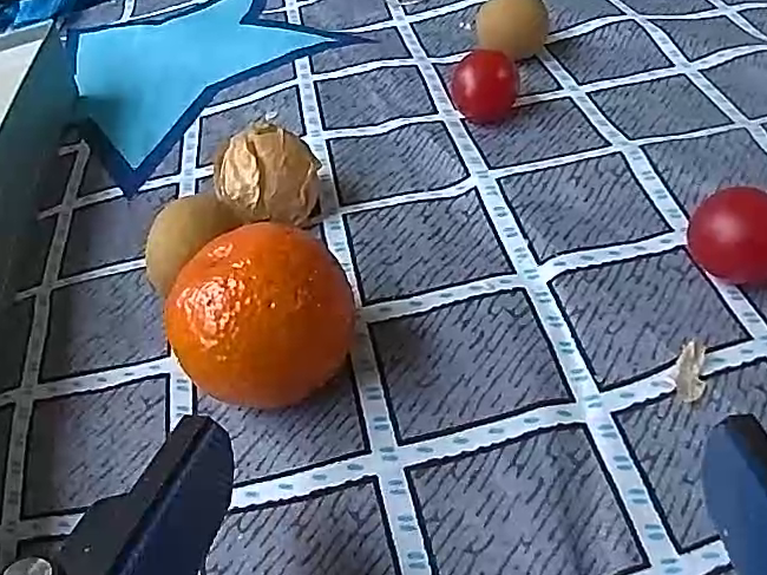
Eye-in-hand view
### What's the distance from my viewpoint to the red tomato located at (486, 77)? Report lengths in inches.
8.4 inches

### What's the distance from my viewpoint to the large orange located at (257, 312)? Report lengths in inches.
5.1 inches

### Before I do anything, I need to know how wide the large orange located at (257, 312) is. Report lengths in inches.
1.5 inches

